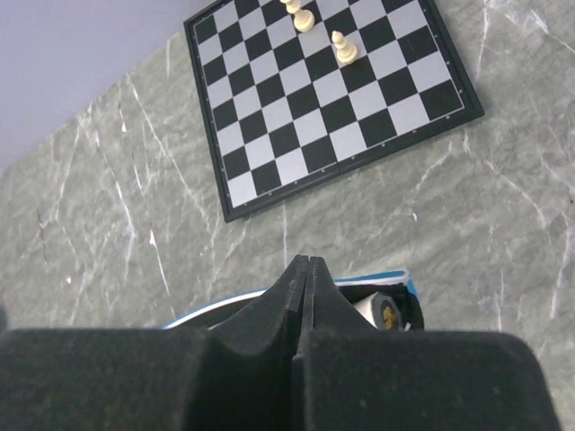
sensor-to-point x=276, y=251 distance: 18.7 inches
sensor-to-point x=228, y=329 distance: 3.1 inches
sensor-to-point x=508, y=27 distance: 15.2 inches
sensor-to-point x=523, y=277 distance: 13.7 inches
